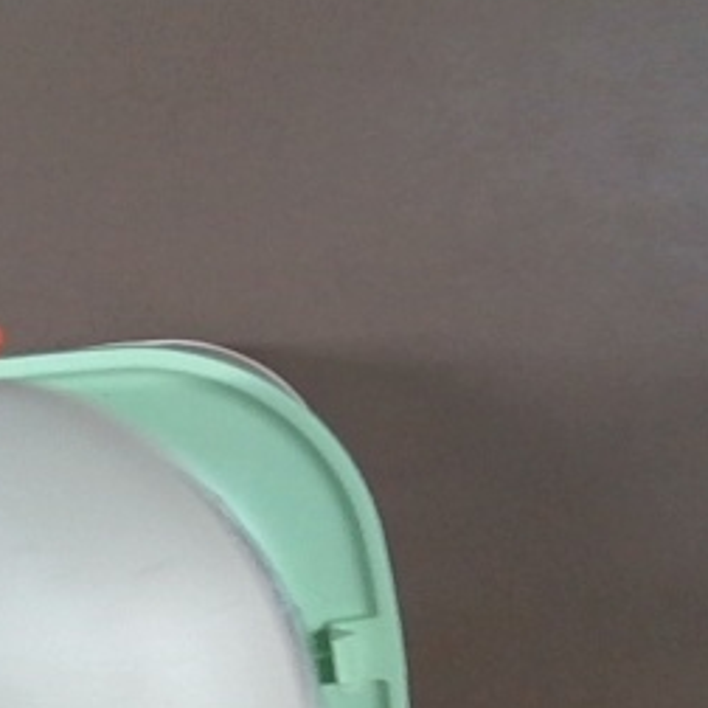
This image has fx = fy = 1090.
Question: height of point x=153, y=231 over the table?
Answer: 0.0 inches

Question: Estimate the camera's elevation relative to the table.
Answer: 16.0 inches

